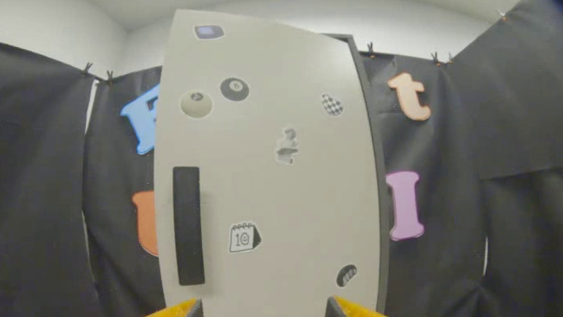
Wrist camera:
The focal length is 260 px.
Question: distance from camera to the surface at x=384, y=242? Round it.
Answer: Approx. 17 inches.

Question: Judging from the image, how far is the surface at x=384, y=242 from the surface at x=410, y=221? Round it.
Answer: Approx. 25 inches.

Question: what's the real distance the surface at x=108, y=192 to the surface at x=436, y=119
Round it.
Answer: Approx. 59 inches.

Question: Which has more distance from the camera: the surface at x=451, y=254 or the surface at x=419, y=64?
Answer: The surface at x=419, y=64.

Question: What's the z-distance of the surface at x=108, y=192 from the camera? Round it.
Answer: Approx. 35 inches.

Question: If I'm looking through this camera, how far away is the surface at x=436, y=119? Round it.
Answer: Approx. 42 inches.

